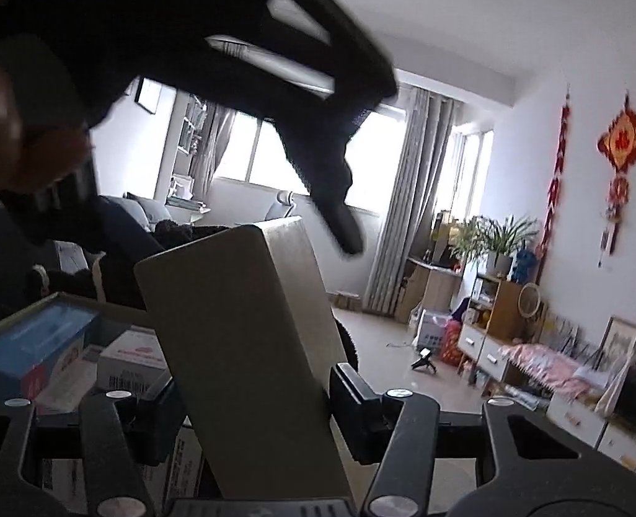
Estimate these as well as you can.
Identify whichever of the spot at pixel column 620, row 452 and the spot at pixel column 574, row 14 lies farther from the camera. Answer in a sentence.
The spot at pixel column 574, row 14 is the farther one.
Which of these two is further from the camera: the lid at column 243, row 357, the spot at pixel column 473, row 384? Answer in a sentence.
The spot at pixel column 473, row 384 is farther.
How much farther than the spot at pixel column 110, row 134 is the spot at pixel column 502, row 116 from the camera in meters? A rough figure will do. Tell me briefly.
by 1.6 m
Work out how far the spot at pixel column 481, row 147 is from the camera's viewpoint. In meters, please. A rough figure will do. Tell me briefly.
Estimated at 4.3 m.
From the camera, how far is the spot at pixel column 504, row 114 in meters? A rough figure will do. Answer in a sentence.
I'd say 3.9 m.
Measure the straight-line distance from the spot at pixel column 473, row 384 to the lid at column 243, row 357. In meters, please. A rough figure will do. Tell me briefly.
Estimated: 3.3 m.
